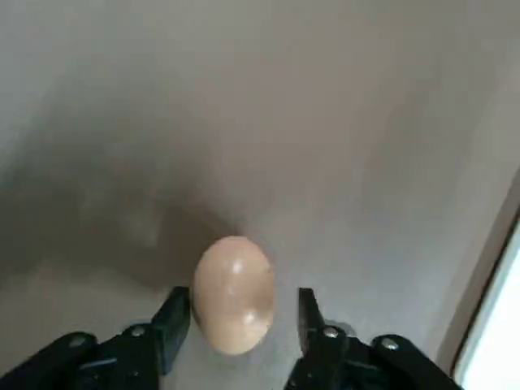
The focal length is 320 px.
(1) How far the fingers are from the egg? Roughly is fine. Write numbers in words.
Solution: one inch
